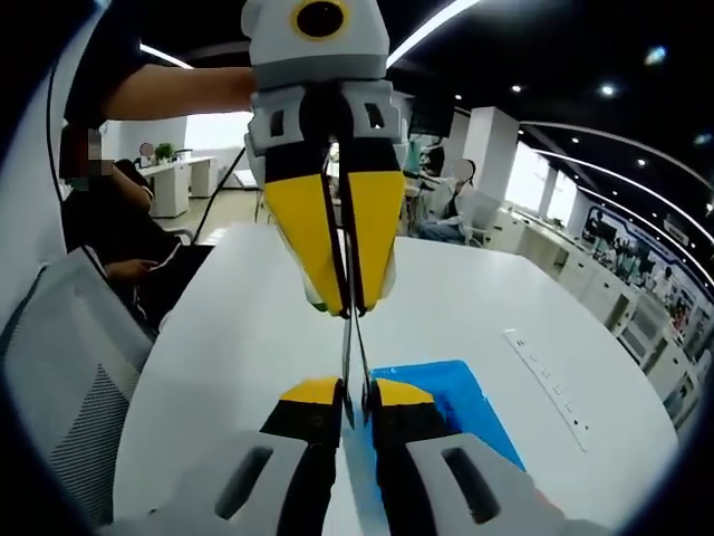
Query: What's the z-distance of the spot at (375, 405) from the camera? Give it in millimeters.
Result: 84mm.
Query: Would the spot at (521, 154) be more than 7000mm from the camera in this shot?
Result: Nope.
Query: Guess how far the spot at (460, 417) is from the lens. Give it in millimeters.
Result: 216mm.
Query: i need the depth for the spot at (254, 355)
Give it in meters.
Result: 0.258m.
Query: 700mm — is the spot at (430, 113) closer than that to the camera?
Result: Nope.
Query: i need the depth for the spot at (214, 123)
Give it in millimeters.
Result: 3108mm.
